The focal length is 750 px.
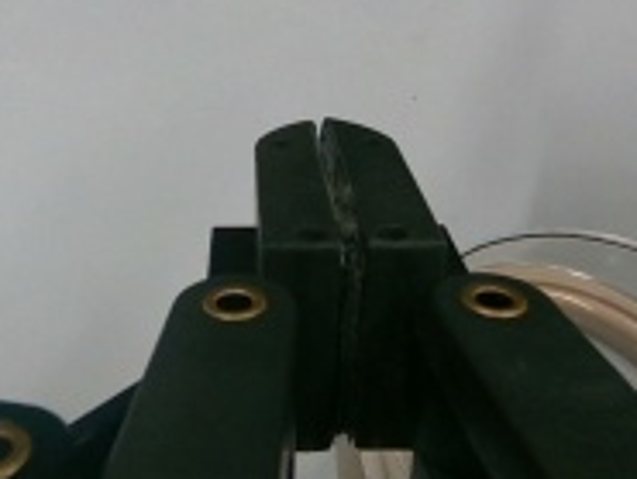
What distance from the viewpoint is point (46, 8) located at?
33.3 centimetres

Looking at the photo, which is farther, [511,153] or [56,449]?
[511,153]

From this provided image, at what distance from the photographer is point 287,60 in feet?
1.120

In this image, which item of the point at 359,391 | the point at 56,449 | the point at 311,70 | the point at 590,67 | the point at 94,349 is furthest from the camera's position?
the point at 590,67

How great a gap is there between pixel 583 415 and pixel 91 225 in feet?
0.739

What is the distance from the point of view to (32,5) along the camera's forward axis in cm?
33.2

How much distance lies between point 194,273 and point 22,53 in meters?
0.136

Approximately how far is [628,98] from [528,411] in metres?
0.343

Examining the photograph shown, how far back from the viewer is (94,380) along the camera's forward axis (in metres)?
0.226

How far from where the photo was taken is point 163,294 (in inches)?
9.87

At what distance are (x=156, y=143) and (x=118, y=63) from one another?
0.166ft

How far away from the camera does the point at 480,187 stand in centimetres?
31.2

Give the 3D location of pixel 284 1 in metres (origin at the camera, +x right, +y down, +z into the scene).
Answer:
(-0.018, -0.120, 0.369)

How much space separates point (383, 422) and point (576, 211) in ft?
0.811

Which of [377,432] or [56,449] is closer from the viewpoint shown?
[56,449]

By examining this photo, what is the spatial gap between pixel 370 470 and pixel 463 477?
0.040 metres

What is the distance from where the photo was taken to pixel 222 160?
0.295m

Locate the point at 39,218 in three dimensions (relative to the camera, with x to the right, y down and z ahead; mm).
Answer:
(-99, -7, 259)

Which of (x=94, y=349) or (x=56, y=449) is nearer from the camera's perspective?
(x=56, y=449)

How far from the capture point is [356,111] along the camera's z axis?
327 mm

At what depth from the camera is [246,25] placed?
1.155 feet

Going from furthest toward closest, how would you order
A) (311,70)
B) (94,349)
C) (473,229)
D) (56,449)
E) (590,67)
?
(590,67) → (311,70) → (473,229) → (94,349) → (56,449)

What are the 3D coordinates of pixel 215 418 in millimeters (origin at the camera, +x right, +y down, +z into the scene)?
(-9, 15, 62)
